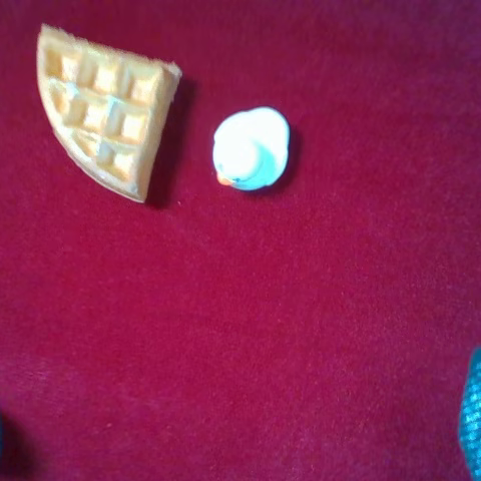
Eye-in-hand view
Operator: Tell me the width of the waffle wedge in the real world. I need it in centimetres. Tell me briefly.
Robot: The span of the waffle wedge from edge to edge is 7.3 centimetres.
